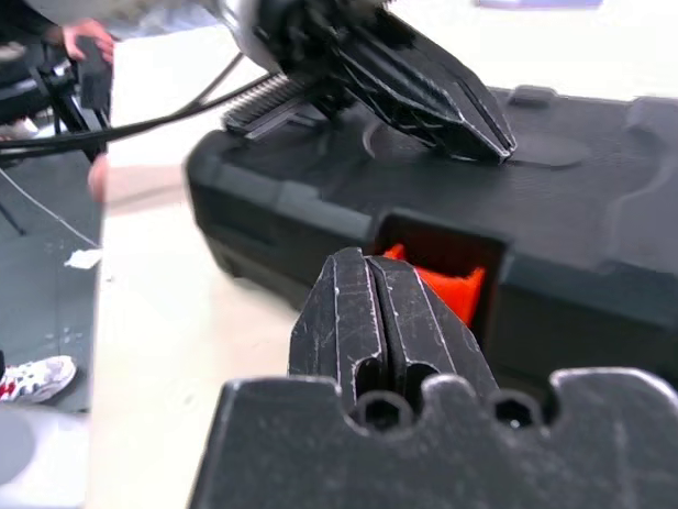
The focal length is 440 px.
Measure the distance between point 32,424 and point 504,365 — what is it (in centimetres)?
35.3

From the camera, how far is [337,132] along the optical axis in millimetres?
180

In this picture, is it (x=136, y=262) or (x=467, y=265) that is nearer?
(x=467, y=265)

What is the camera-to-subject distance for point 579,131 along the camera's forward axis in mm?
164

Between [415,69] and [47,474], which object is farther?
[47,474]

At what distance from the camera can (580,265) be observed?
112 millimetres

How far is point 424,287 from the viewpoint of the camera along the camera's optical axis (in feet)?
0.263

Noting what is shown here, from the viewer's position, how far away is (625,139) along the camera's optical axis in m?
0.157

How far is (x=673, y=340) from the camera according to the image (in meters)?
0.103

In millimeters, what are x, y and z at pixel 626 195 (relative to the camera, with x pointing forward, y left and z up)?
(133, -89, 18)

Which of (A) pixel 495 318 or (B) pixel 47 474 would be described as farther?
(B) pixel 47 474

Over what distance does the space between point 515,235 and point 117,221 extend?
9.24 inches

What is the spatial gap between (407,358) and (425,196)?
0.286 feet

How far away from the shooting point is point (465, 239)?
0.416ft

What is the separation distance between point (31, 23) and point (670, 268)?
0.290m

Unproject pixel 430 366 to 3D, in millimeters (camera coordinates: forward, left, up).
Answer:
(62, -13, -16)

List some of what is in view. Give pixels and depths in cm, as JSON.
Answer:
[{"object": "orange latch", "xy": [444, 285], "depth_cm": 12.6}]

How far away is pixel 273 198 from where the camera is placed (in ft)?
0.509
